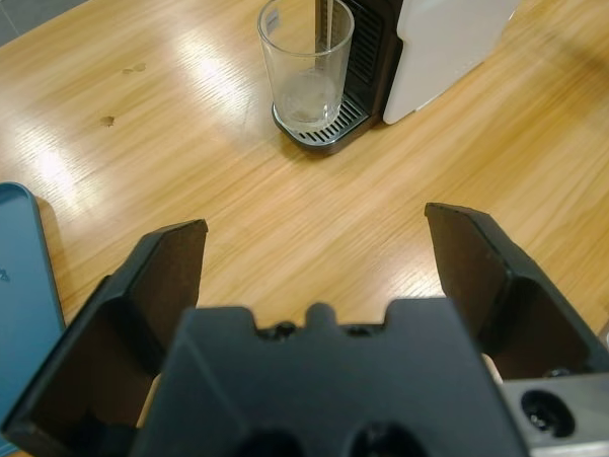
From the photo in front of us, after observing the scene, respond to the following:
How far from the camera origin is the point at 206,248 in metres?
0.279

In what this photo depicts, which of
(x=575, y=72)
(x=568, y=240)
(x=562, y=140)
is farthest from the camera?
(x=575, y=72)

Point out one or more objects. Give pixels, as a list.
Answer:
- clear glass [307,61]

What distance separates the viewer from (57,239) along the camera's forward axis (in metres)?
0.284

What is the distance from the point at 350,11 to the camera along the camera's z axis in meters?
0.232

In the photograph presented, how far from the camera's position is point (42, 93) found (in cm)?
35.4

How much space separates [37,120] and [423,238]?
42.9 cm

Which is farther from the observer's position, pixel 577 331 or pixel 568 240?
pixel 568 240

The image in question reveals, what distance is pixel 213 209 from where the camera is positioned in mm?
295

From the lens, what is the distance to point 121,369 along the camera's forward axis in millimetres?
76

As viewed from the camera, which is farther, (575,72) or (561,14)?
(561,14)

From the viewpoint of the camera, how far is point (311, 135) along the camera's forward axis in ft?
0.968

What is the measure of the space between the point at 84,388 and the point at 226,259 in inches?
8.37

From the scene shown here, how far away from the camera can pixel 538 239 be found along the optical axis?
0.277m

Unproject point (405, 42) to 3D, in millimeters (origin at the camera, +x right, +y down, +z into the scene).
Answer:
(78, -143, 234)

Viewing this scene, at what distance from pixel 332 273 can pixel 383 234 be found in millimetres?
62

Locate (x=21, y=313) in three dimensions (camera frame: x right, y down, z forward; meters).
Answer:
(-0.242, 0.073, 0.257)

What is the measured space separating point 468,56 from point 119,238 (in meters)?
0.399
